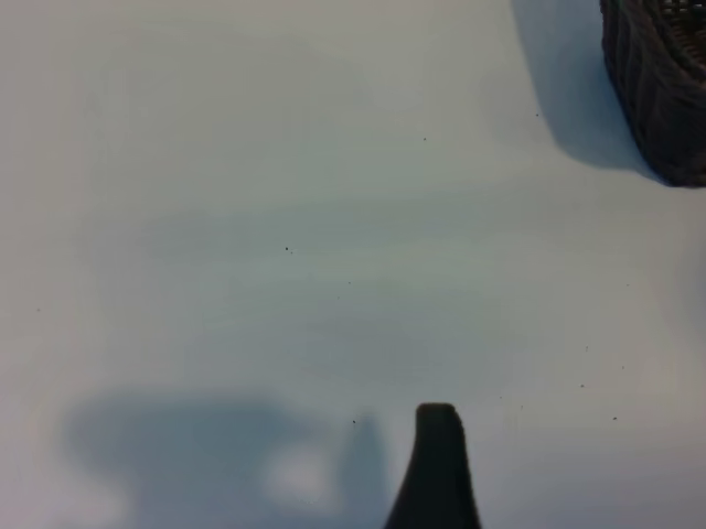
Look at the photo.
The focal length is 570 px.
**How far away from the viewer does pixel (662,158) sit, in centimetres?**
32.8 cm

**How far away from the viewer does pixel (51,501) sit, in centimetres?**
26.0 cm

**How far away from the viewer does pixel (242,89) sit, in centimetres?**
37.4 cm

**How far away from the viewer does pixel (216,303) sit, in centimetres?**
30.4 cm

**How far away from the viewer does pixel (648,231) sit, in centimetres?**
32.2 cm

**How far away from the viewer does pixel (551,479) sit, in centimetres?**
26.2 cm

